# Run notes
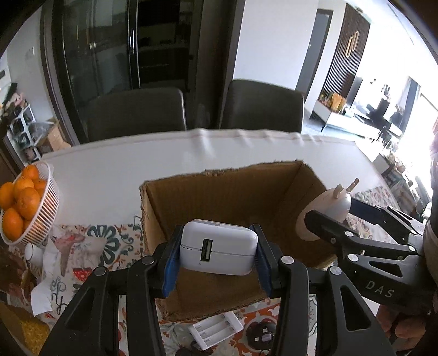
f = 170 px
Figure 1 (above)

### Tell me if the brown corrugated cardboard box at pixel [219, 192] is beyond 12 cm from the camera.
yes

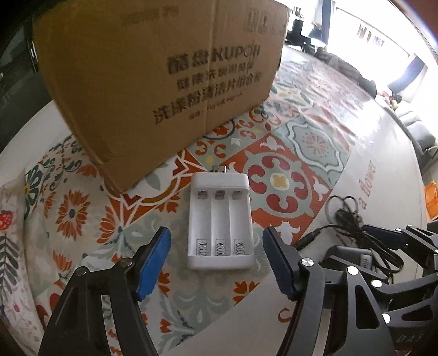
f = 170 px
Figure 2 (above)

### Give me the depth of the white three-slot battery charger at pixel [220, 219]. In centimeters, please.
13 cm

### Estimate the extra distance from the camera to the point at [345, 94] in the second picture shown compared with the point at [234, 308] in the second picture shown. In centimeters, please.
23 cm

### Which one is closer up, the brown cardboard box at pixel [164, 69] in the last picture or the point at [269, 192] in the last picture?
the brown cardboard box at pixel [164, 69] in the last picture

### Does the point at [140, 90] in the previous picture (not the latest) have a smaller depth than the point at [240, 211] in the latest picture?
no

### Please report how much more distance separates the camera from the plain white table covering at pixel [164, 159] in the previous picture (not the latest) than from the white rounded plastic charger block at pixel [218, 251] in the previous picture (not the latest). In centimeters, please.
33 cm

